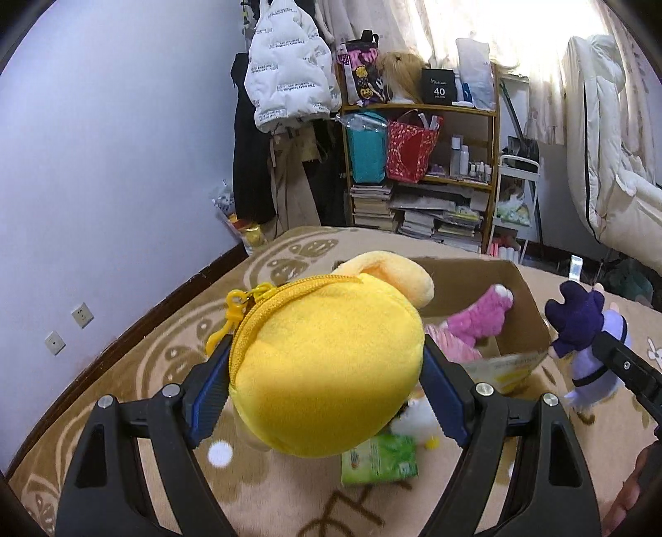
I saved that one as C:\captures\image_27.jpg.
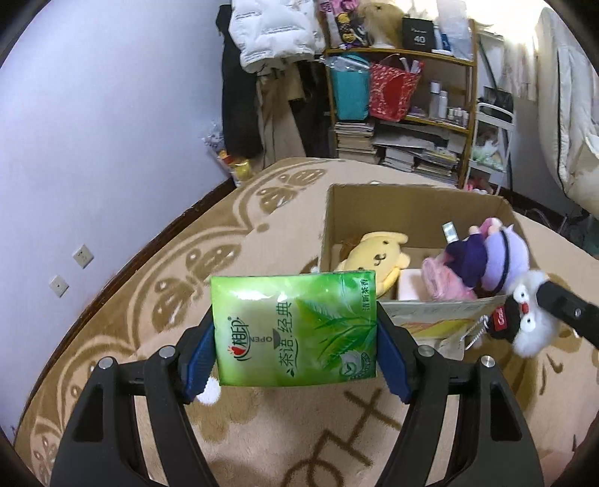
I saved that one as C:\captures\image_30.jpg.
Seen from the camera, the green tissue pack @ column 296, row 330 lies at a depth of 3.6 in.
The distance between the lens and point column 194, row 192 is 46.7 in.
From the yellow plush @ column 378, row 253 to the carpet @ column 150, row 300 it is 14.3 in.
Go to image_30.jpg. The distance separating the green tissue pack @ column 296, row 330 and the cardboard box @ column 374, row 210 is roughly 8.8 in.
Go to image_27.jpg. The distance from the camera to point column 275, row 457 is 8.9 in.
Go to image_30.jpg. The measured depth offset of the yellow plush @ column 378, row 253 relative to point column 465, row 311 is 4.0 in.
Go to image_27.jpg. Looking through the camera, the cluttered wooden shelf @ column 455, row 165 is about 39.2 in away.
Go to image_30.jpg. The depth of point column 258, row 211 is 18.3 in.
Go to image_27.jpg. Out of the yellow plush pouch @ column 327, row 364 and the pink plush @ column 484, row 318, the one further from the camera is the pink plush.
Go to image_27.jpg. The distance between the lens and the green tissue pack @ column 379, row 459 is 7.7 in.
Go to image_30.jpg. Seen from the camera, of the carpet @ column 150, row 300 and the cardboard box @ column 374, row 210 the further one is the carpet.
